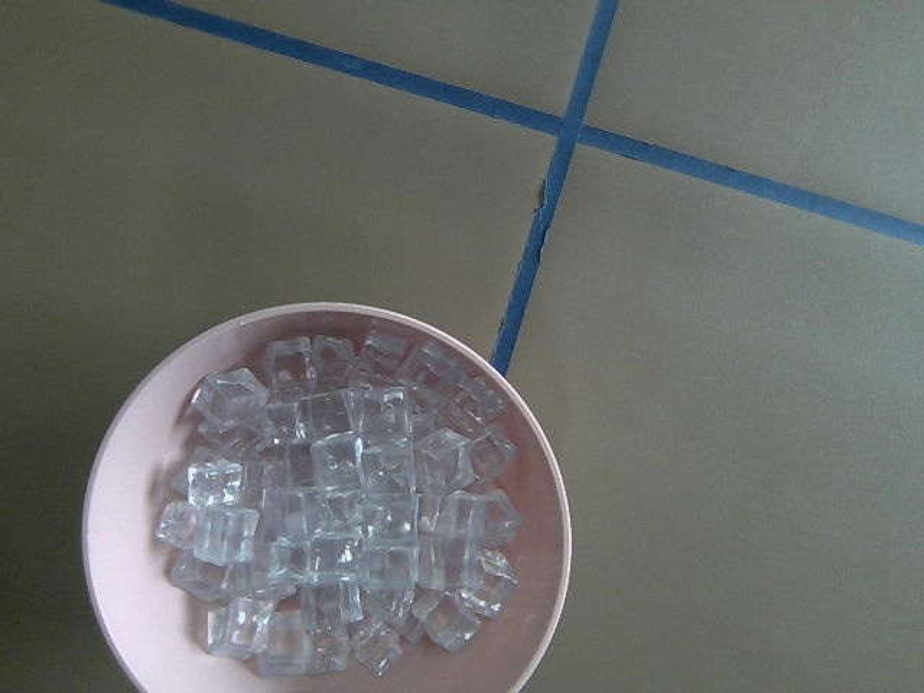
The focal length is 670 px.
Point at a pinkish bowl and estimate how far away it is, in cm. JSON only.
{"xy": [152, 624], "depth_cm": 30.2}
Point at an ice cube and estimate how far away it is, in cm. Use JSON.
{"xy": [238, 624], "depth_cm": 32.3}
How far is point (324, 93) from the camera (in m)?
0.359
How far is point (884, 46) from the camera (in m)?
0.357
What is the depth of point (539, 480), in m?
0.301
